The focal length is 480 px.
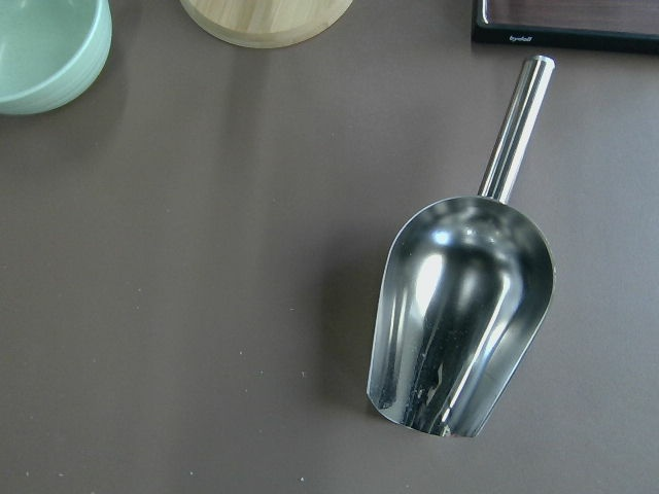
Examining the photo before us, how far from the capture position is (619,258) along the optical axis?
1.035 ft

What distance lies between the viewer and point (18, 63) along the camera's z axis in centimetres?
35.5

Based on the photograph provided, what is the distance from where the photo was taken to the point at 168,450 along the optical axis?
0.30 meters

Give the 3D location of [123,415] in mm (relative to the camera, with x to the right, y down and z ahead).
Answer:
(-135, 111, 310)

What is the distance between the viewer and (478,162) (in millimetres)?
334

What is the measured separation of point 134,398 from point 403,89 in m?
0.28

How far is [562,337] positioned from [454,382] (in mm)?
82

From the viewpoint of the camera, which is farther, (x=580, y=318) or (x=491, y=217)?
(x=580, y=318)

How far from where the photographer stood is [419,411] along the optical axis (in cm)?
28.8

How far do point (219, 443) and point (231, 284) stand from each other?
102 mm

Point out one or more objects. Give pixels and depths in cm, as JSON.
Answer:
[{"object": "metal scoop", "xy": [463, 314], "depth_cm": 29.1}]

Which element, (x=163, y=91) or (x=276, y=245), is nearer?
(x=276, y=245)

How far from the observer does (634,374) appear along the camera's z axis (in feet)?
0.98

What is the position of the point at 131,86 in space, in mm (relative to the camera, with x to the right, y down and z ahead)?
(-150, -120, 359)

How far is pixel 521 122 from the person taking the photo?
283 millimetres

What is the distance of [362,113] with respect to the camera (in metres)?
0.35

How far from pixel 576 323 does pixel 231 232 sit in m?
0.24
